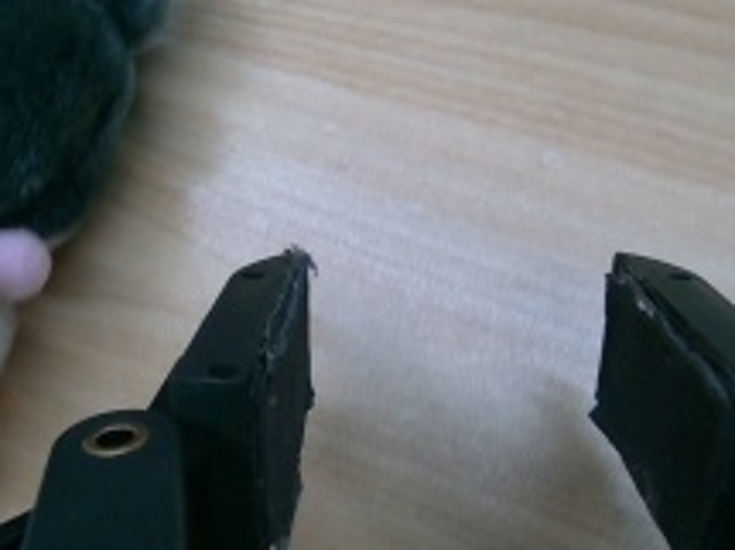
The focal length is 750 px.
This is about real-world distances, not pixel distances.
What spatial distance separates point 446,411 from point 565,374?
0.020 meters

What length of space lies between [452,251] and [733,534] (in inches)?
2.64

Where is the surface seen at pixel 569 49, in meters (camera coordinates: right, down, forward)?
(0.040, -0.045, 0.147)

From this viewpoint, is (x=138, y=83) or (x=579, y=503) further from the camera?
(x=138, y=83)

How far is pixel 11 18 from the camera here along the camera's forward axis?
0.106 metres

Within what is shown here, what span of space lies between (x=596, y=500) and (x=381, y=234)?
0.056m

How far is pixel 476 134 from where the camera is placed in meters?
0.139

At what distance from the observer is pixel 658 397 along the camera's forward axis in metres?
0.081

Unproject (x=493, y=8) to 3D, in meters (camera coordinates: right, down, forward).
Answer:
(0.026, -0.055, 0.153)

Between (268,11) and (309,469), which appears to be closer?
(309,469)

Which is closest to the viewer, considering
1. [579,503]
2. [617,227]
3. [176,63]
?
[579,503]

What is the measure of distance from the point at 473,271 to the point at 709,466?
61 millimetres

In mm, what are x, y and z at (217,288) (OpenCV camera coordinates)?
(-25, 2, 127)

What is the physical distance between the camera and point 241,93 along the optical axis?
0.146 meters

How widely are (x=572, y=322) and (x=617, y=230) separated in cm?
2.0

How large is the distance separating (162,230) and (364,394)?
4.7 centimetres

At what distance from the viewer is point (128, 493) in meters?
0.060

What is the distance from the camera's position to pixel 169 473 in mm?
63

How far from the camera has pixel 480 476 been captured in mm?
110

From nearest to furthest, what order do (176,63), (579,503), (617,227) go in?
(579,503) → (617,227) → (176,63)

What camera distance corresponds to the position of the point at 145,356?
121mm

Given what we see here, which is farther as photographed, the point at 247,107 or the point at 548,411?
the point at 247,107

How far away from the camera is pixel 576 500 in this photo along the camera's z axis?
0.353 ft
